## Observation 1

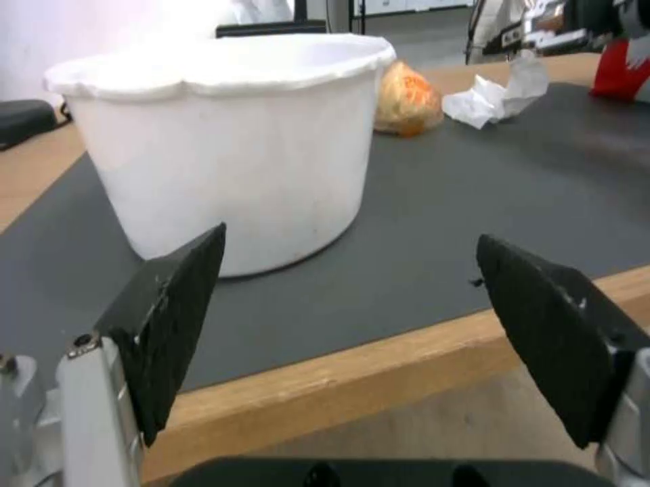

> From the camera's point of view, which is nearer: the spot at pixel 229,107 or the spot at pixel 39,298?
spot at pixel 229,107
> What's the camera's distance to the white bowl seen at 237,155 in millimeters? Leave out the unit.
159
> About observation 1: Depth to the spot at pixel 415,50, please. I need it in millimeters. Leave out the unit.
3024
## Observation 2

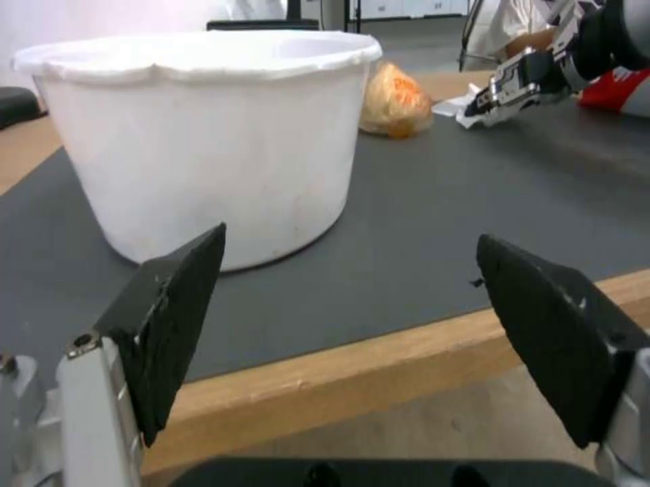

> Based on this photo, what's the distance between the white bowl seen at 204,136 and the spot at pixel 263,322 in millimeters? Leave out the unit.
75
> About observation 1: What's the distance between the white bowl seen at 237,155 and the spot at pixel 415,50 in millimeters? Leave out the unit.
3276
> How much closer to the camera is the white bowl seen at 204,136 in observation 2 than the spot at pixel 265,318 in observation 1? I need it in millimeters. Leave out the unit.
32
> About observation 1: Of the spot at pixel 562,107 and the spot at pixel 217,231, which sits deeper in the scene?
spot at pixel 562,107
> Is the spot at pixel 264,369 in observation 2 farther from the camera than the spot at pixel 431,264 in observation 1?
no
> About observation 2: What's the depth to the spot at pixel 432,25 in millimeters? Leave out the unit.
2992
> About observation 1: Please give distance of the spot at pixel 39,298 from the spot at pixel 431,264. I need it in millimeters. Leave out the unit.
238
